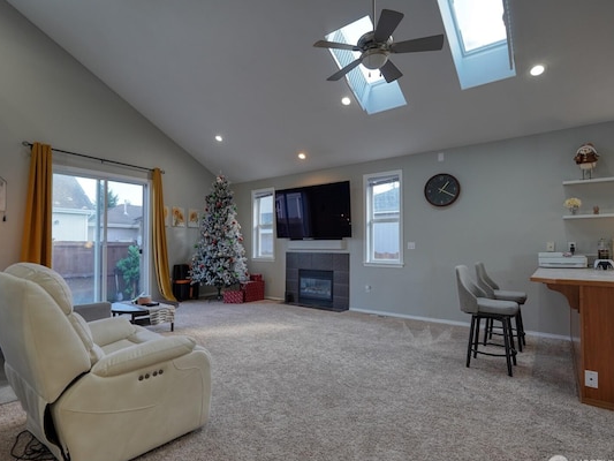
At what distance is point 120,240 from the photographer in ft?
19.9

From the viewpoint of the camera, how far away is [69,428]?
150 cm

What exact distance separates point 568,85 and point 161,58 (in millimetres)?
5145

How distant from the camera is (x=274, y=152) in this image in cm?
639

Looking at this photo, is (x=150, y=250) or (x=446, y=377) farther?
(x=150, y=250)

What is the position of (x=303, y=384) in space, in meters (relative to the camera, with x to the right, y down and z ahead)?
(-0.04, 1.28, 2.82)

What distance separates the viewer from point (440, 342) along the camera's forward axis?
13.5ft

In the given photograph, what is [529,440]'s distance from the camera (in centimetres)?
210

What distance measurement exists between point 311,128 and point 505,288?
363 cm

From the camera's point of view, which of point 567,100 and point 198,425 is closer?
point 198,425

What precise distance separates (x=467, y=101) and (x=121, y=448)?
15.8 ft

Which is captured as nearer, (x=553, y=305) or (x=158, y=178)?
(x=553, y=305)

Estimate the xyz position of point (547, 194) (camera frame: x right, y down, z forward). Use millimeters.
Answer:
(3030, -455, 4544)

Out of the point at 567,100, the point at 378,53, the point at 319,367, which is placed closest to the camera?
the point at 378,53

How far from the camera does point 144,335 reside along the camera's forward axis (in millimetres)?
2596

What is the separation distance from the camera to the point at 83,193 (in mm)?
5608

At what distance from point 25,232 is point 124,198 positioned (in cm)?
173

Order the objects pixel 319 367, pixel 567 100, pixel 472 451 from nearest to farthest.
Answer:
pixel 472 451 → pixel 319 367 → pixel 567 100

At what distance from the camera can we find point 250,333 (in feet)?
14.3

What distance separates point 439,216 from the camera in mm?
5281

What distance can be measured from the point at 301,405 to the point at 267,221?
5.32 m

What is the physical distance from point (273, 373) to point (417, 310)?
10.1ft

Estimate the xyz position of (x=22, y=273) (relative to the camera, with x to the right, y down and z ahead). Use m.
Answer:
(-1.39, 0.21, 1.57)
